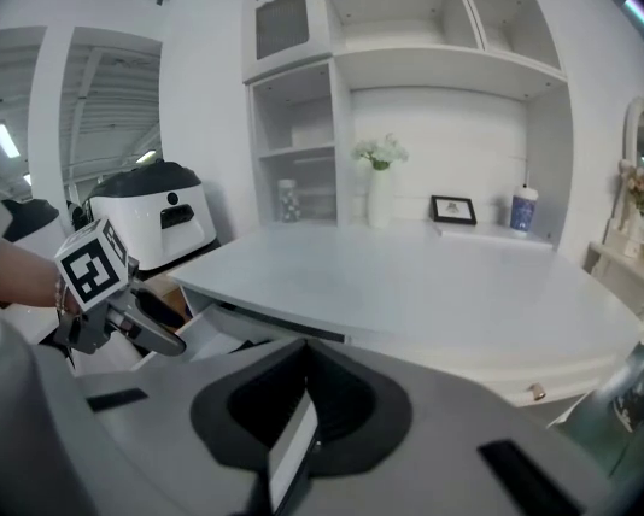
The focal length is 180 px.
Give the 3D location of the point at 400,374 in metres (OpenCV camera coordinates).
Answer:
(0.035, 0.052, 0.070)

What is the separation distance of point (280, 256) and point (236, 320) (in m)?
0.182

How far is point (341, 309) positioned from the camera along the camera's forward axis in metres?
0.221

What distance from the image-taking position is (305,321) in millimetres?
212

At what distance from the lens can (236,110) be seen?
696 millimetres

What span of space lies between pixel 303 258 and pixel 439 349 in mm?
275

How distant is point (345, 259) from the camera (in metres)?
0.351

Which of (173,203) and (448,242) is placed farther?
(173,203)

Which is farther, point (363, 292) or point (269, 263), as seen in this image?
point (269, 263)

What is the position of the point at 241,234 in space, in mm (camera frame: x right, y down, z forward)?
(-482, -140, 1022)

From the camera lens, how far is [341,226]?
534 mm

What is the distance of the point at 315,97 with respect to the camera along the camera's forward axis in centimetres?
55.1

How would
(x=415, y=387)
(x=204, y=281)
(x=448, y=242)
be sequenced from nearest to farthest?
1. (x=415, y=387)
2. (x=204, y=281)
3. (x=448, y=242)

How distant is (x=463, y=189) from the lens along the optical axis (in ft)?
1.835

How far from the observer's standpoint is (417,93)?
1.536ft

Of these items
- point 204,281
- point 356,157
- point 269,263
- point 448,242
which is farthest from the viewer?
point 356,157

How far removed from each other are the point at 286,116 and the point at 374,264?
70.6 cm

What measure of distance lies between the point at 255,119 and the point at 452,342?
0.701m

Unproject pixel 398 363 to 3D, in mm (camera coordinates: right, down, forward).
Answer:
(38, 53, 81)

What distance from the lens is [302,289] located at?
26.3 centimetres

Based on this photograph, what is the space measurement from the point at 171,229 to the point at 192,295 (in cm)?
45.6

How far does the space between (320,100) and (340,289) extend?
75.1cm

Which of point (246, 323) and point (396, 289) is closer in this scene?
point (396, 289)
